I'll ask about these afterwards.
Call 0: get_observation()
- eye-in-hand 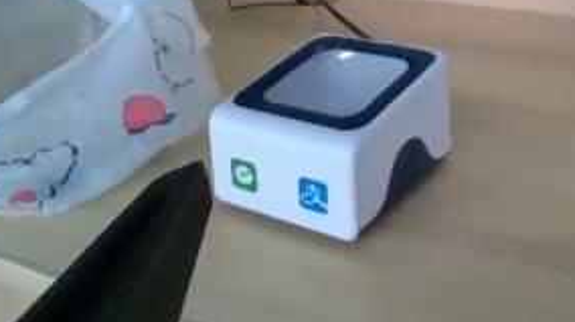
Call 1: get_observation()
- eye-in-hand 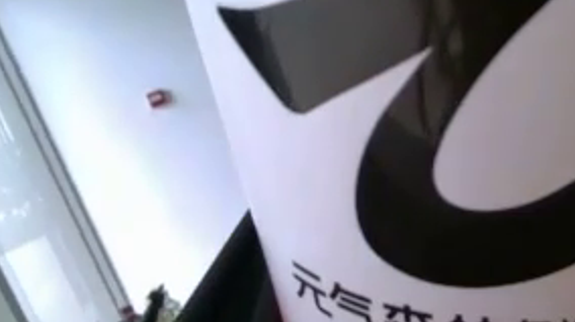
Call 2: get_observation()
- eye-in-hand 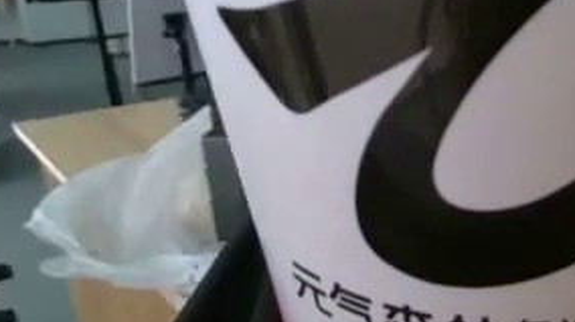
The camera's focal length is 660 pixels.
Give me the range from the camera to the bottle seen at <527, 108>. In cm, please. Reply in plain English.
Measured from the camera, the bottle seen at <527, 108> is 5.1cm away.

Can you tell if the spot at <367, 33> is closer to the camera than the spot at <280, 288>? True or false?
True.

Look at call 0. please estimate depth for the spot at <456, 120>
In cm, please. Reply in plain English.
The distance from the camera to the spot at <456, 120> is 45.6cm.

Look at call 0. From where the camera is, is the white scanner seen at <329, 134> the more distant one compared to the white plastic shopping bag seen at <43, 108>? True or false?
False.

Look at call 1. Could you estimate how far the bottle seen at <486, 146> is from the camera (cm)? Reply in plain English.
The range from the camera to the bottle seen at <486, 146> is 5.4cm.

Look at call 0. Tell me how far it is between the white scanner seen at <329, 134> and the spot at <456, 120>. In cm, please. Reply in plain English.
The actual distance between the white scanner seen at <329, 134> and the spot at <456, 120> is close to 16.3cm.

